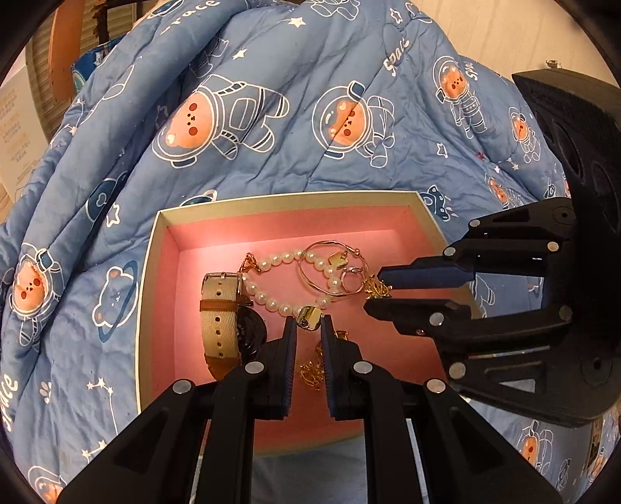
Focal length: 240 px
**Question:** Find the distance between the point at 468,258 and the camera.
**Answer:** approx. 11.0 cm

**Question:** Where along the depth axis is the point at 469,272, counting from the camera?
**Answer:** approx. 10.6 cm

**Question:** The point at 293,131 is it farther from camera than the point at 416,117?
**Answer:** no

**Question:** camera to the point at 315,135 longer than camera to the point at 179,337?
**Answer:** yes

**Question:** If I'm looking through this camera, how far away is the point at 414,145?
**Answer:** approx. 25.0 cm

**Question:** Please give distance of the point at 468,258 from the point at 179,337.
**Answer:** approx. 18.6 cm

